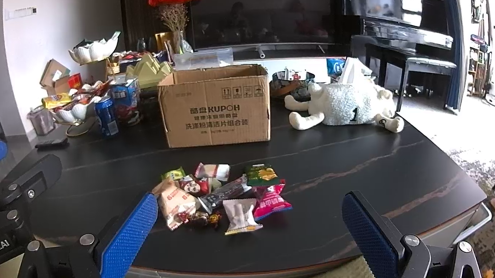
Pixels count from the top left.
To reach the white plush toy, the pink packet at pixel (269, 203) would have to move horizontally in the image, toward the right.
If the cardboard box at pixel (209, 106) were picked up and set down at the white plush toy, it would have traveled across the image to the right.
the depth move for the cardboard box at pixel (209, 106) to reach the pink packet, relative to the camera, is closer
